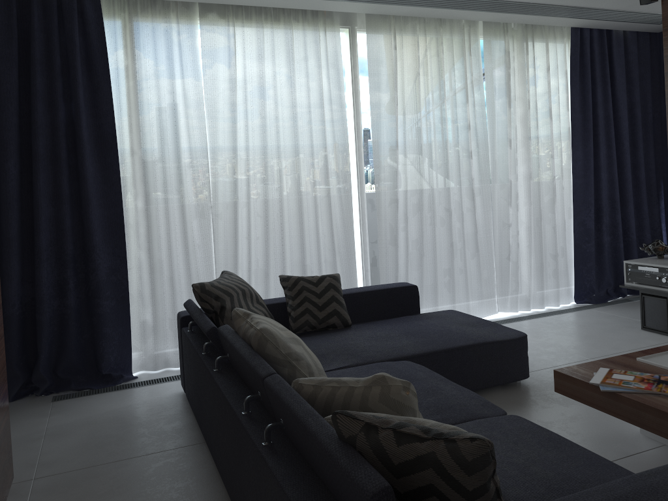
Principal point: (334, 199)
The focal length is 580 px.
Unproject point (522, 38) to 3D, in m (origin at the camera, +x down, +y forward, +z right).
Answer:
(-1.42, 5.10, 1.67)

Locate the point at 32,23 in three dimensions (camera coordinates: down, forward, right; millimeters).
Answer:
(-1103, 3625, -1898)

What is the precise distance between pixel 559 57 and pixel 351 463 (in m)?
4.89

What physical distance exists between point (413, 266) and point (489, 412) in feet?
8.13

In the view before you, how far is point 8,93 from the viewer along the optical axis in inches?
141

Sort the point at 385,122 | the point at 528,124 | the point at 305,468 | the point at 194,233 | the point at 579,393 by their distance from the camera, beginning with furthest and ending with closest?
the point at 528,124, the point at 385,122, the point at 194,233, the point at 579,393, the point at 305,468

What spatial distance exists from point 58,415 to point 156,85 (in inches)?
85.5

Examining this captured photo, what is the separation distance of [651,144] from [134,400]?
16.9 ft

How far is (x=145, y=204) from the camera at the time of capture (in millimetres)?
3940

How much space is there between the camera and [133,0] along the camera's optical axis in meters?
3.95

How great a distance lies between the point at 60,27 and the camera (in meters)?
3.76

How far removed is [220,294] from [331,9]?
7.80 feet

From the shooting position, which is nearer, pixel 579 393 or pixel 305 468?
pixel 305 468

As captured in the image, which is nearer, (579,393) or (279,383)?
(279,383)

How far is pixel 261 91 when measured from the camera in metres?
4.25

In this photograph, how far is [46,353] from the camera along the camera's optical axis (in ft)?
12.0

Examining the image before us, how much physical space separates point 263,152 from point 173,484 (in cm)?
239

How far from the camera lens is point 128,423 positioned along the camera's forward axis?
10.2ft

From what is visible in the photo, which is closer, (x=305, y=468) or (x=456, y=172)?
(x=305, y=468)

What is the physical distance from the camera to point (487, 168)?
16.3ft

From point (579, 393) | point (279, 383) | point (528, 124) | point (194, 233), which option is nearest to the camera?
point (279, 383)

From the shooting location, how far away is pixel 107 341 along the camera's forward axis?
12.5 feet

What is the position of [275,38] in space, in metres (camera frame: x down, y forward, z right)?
(-1.21, 4.36, -0.44)
